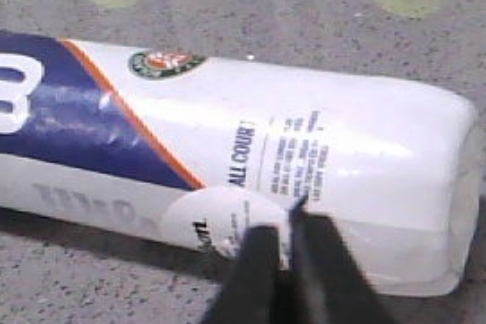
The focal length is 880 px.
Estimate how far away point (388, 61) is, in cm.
46.2
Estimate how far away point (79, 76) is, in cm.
33.1
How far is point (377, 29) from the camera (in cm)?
49.4
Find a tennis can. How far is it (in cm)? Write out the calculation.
Location: (165, 145)
Endpoints: (180, 244), (222, 59)
Size in pixels = √((222 - 180)² + (244 - 59)²) = 190 px
True size ≈ 6.9 cm
Distance = focal length × true size / size in pixels = 880 × 6.9 / 190 = 32.0 cm
